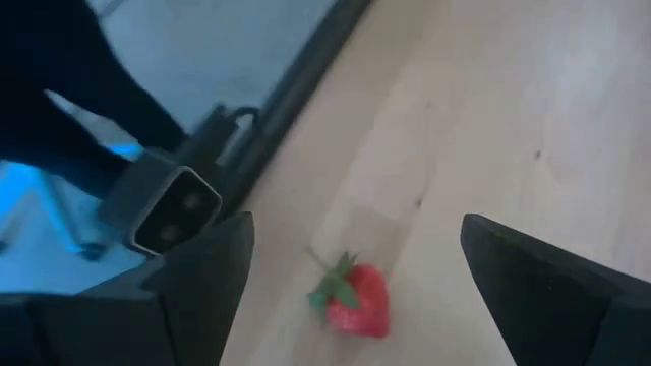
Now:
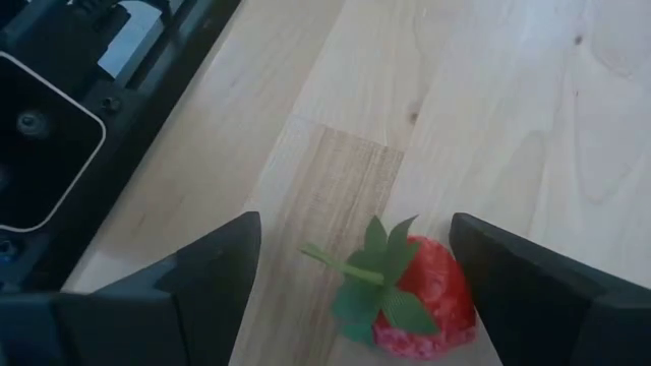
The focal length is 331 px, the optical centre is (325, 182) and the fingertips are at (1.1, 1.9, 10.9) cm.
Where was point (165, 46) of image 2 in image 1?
[254, 142]
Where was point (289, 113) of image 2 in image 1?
[336, 193]
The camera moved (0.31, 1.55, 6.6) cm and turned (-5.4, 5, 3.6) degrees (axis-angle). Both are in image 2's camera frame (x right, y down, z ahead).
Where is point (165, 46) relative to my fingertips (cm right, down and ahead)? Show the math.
Same point in image 1: (254, 142)
Lens distortion: small
With the camera's turn undone = (254, 142) rotated by (5.4, -5, -3.6) degrees = (218, 114)
Parallax in y = 114 - 46 = 68 px
Pixels from centre = 114 - 182 = -68 px
Depth = (focal length * move down - pixels from centre * move ahead) / parallax = (331 * 1.55 - (-68) * 6.6) / 68 = (513.05 - (-448.8)) / 68 = 961.85 / 68 = 14.1 cm
Right of the camera = (x - centre x) * depth / focal length = (165 - 325) * 14.1 / 331 = -6.8 cm
Down from the camera = (y - centre y) * depth / focal length = (46 - 182) * 14.1 / 331 = -5.8 cm
Offset = (right, down, depth) - fingertips = (-6.8, -5.8, 14.1) - (1.1, 1.9, 10.9) = (-7.9, -7.7, 3.2) cm
Is that point where the fingertips would close? no
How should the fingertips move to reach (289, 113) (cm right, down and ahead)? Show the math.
Same point in image 1: (336, 193)
Lens distortion: small
With the camera's turn undone = (336, 193) rotated by (5.4, -5, -3.6) degrees = (307, 162)
Parallax in y = 162 - 113 = 49 px
Pixels from centre = 162 - 182 = -20 px
Depth = (focal length * move down - pixels from centre * move ahead) / parallax = (331 * 1.55 - (-20) * 6.6) / 49 = (513.05 - (-132)) / 49 = 645.05 / 49 = 13.2 cm
Right of the camera = (x - centre x) * depth / focal length = (289 - 325) * 13.2 / 331 = -1.4 cm
Down from the camera = (y - centre y) * depth / focal length = (113 - 182) * 13.2 / 331 = -2.8 cm
Offset = (right, down, depth) - fingertips = (-1.4, -2.8, 13.2) - (1.1, 1.9, 10.9) = (-2.5, -4.7, 2.3) cm
Is that point where the fingertips would close? no
